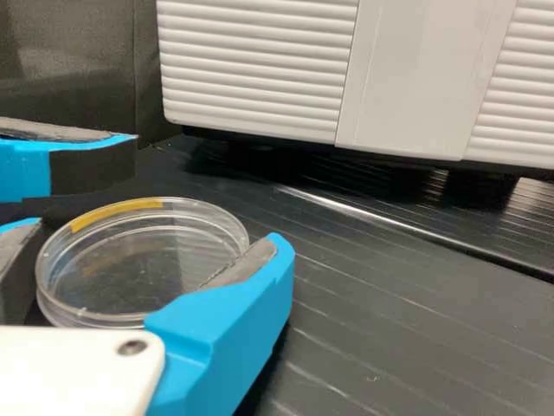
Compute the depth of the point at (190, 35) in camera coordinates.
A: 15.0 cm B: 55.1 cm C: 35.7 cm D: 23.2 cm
D
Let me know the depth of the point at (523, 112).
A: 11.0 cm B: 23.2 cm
B
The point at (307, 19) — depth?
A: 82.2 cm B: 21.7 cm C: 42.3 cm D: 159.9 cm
B
